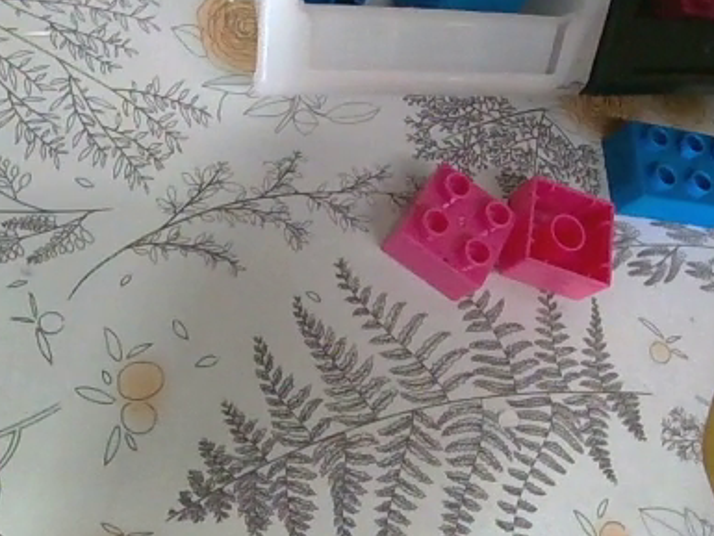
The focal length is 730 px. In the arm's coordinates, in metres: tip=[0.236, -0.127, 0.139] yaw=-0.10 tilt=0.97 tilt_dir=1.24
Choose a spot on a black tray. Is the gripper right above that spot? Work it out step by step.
Black tray: pixel (696, 60)
Spot straight below the gripper: (205, 486)
Error right in the picture ≈ 0.169 m
Error up in the picture ≈ 0.147 m
Picture right, in the arm's axes = (cos(yaw), sin(yaw)) = (cos(-0.10), sin(-0.10)) = (0.995, -0.100)
Picture up, in the arm's axes = (-sin(yaw), cos(yaw)) = (0.100, 0.995)
Move = error right × picture right + error up × picture up = 0.169 × (0.995, -0.100) + 0.147 × (0.100, 0.995) = (0.183, 0.129) m
New position = tip + move = (0.236, -0.127) + (0.183, 0.129) = (0.419, 0.002) m
Length of the move = √(0.183² + 0.129²) = 0.224 m
Lined up (within 0.02 m)? 0.224 ≥ 0.02, so no
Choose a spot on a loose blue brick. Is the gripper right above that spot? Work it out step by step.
Loose blue brick: pixel (674, 171)
Spot straight below the gripper: (205, 486)
Error right in the picture ≈ 0.160 m
Error up in the picture ≈ 0.106 m
Picture right, in the arm's axes = (cos(yaw), sin(yaw)) = (cos(-0.10), sin(-0.10)) = (0.995, -0.100)
Picture up, in the arm's axes = (-sin(yaw), cos(yaw)) = (0.100, 0.995)
Move = error right × picture right + error up × picture up = 0.160 × (0.995, -0.100) + 0.106 × (0.100, 0.995) = (0.170, 0.089) m
New position = tip + move = (0.236, -0.127) + (0.170, 0.089) = (0.406, -0.038) m
Length of the move = √(0.170² + 0.089²) = 0.192 m
Lined up (within 0.02 m)? 0.192 ≥ 0.02, so no
